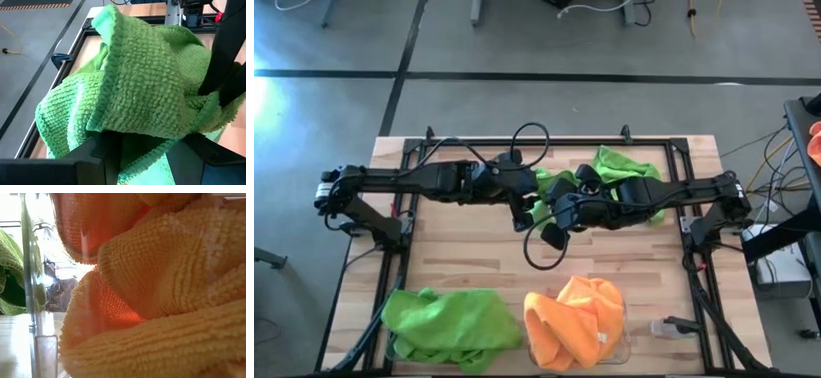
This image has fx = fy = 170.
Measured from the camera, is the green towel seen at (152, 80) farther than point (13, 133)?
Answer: No
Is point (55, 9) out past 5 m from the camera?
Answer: No
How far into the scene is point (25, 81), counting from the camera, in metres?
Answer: 1.88
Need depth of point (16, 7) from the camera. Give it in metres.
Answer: 3.00
